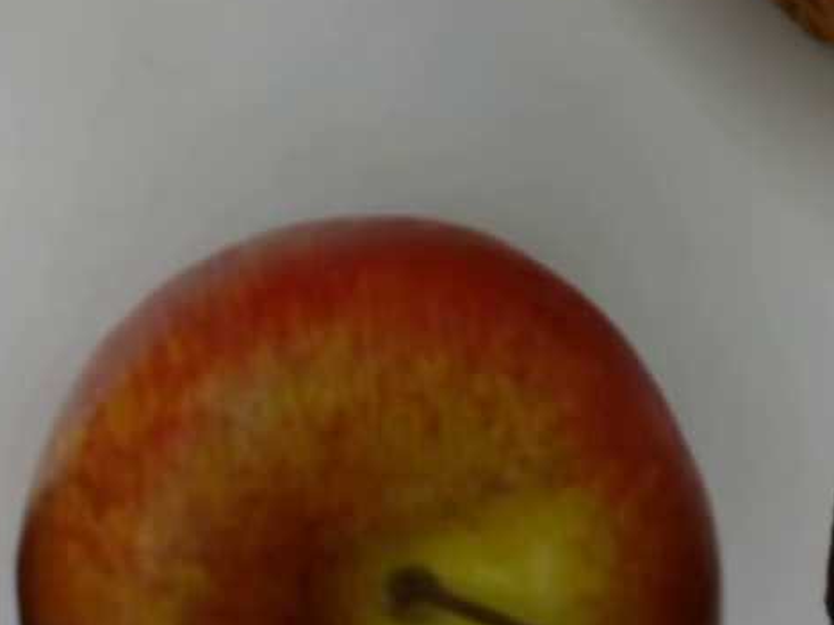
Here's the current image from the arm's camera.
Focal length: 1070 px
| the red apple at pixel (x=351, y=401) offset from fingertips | left by 7 mm, up by 20 mm, back by 9 mm |
